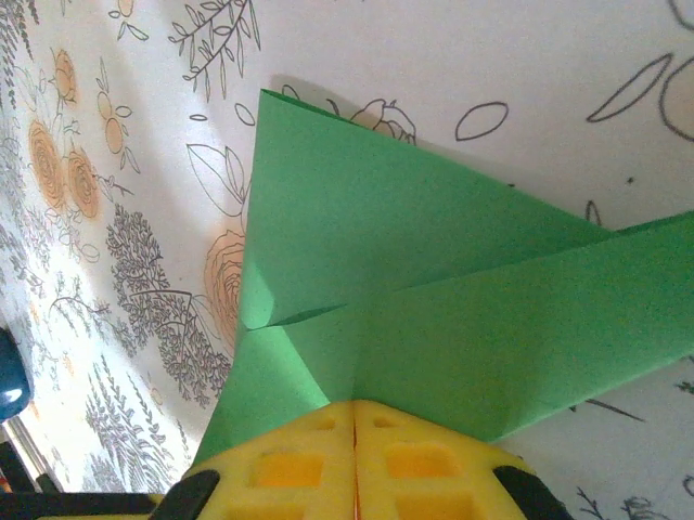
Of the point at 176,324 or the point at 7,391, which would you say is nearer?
the point at 176,324

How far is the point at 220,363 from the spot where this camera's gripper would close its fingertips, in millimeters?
55

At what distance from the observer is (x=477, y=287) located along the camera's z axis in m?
0.07

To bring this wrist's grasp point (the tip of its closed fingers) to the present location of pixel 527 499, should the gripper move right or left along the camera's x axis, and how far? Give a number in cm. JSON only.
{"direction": "right", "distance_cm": 2.2}

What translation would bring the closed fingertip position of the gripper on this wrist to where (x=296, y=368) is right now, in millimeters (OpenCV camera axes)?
(-14, -10, 5)

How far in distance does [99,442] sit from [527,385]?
0.920 feet

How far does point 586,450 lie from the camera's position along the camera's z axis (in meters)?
0.06

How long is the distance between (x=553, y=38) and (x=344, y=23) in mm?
35

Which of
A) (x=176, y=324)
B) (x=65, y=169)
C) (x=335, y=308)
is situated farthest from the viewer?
(x=65, y=169)

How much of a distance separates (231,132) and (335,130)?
3.5cm

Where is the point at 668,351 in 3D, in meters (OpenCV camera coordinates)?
(0.039, 0.011, 0.052)

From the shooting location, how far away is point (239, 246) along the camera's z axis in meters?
0.11

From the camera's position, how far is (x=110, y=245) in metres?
0.17

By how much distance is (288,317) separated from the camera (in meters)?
0.10

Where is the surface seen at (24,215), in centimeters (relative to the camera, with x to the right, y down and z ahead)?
(-18.5, -2.5, 23.8)

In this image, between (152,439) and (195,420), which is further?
(152,439)

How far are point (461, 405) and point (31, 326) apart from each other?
338 millimetres

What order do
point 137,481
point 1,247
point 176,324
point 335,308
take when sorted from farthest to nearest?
point 1,247
point 137,481
point 176,324
point 335,308

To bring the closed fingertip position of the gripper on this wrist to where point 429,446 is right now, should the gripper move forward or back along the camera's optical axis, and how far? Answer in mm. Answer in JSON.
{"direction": "back", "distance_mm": 23}

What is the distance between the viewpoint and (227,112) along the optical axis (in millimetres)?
98

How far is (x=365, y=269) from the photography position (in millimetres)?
78

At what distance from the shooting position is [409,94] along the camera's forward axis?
67mm

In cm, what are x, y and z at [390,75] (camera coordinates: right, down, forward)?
(0.7, -3.0, 6.8)

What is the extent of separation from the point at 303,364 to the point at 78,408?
25.1 centimetres

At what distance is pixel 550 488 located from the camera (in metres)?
0.07

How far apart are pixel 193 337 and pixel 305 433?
77 millimetres
